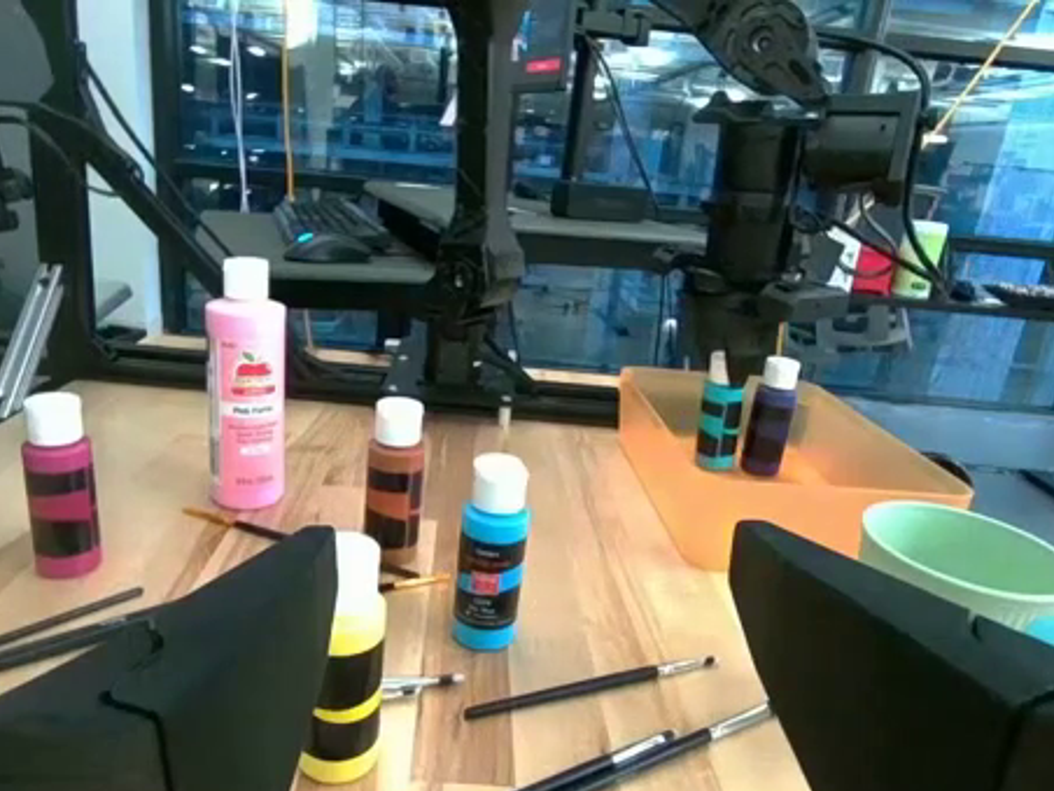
Query: The tall pink bottle at 246,316 or the yellow bottle at 339,757, farther from camera? Reply in plain English.
Result: The tall pink bottle.
Query: I'd like the distance from the camera to the orange tray. Reply in plain English.
Result: Its depth is about 60.3 cm.
Query: Ignore everything else; how wide is the tall pink bottle at 246,316? Reply in plain English.
Result: Somewhere near 4.6 cm.
Query: What's the real length of the tall pink bottle at 246,316, longest dimension? Reply in plain English.
Result: It measures roughly 16.5 cm.
